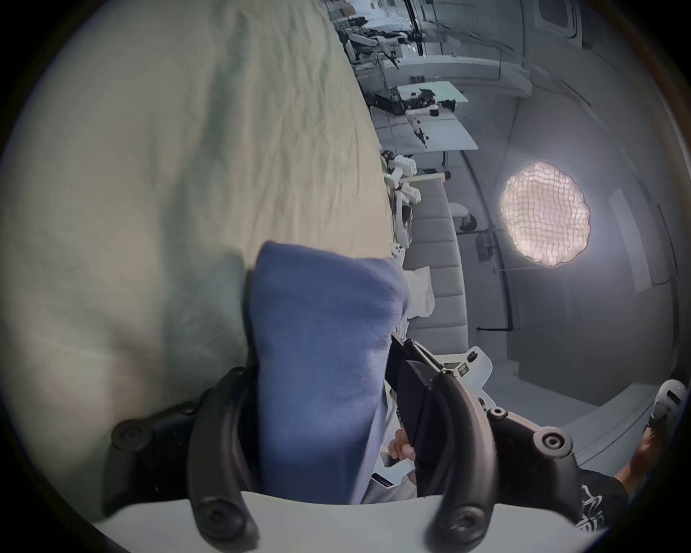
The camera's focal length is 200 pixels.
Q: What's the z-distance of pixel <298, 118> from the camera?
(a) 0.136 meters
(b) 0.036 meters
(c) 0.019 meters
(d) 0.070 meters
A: (a) 0.136 meters
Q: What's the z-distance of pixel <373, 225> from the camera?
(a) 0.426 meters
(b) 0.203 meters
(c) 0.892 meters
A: (a) 0.426 meters
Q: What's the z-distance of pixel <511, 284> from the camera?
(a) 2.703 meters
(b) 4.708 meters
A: (b) 4.708 meters
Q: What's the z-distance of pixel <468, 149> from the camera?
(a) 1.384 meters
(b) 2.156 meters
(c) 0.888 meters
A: (b) 2.156 meters
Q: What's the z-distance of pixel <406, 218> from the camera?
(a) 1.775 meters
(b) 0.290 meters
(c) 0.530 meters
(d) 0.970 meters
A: (d) 0.970 meters
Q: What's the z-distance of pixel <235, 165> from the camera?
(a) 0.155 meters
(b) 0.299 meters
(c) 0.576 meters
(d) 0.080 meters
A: (d) 0.080 meters
